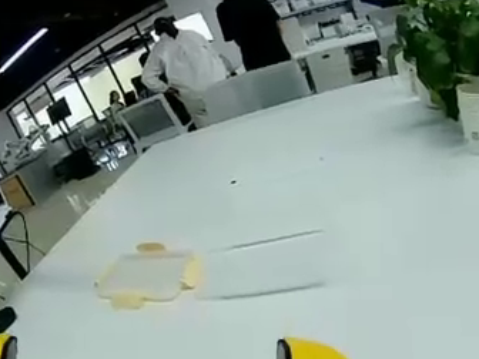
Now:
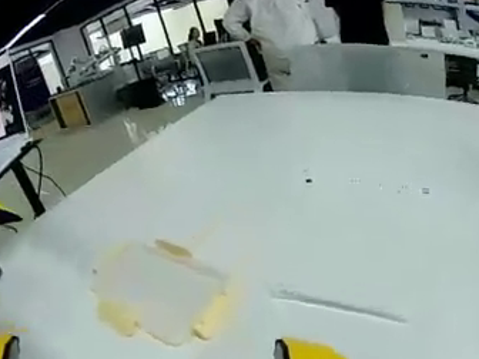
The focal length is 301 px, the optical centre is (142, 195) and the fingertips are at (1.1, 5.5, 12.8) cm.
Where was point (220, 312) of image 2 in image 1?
[195, 269]
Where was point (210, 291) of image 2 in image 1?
[184, 262]
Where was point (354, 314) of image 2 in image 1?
[286, 241]
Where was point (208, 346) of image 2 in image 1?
[195, 291]
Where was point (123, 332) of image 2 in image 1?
[134, 308]
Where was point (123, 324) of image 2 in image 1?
[132, 303]
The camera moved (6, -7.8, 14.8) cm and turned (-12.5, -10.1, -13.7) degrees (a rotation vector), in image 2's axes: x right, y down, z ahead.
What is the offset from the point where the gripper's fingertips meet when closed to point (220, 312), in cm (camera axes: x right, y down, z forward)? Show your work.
Match in image 1: (195, 269)
Lens distortion: large, but it mostly cancels out here
Corrected for the turn = (195, 269) rotated by (12.5, 10.1, 13.7) degrees = (237, 221)
Shift in y = 221 - 312 = -91 px
Pixels from centre = 221 - 195 = 26 px
Depth = (focal length * move down - pixels from centre * move ahead) / shift = (301 * (-7.8) - 26 * 14.8) / (-91) = (-2347.8 - 384.8) / (-91) = -2732.6 / (-91) = 30.0 cm
Right of the camera ~ 8.5 cm
Down from the camera ~ 12.7 cm
From the fingertips = (right, down, depth) - fingertips = (8.5, 12.7, 30.0) - (1.1, 5.5, 12.8) = (7.4, 7.2, 17.2) cm
Would closing now pinch that exact spot? no
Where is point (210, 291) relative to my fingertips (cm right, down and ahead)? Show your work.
Match in image 1: (184, 262)
Lens distortion: small
Corrected for the turn = (184, 262) rotated by (12.5, 10.1, 13.7) degrees = (228, 211)
Shift in y = 211 - 291 = -80 px
Pixels from centre = 211 - 195 = 16 px
Depth = (focal length * move down - pixels from centre * move ahead) / shift = (301 * (-7.8) - 16 * 14.8) / (-80) = (-2347.8 - 236.8) / (-80) = -2584.6 / (-80) = 32.3 cm
Right of the camera ~ 7.7 cm
Down from the camera ~ 10.9 cm
From the fingertips = (right, down, depth) - fingertips = (7.7, 10.9, 32.3) - (1.1, 5.5, 12.8) = (6.6, 5.4, 19.5) cm
Would closing now pinch that exact spot? no
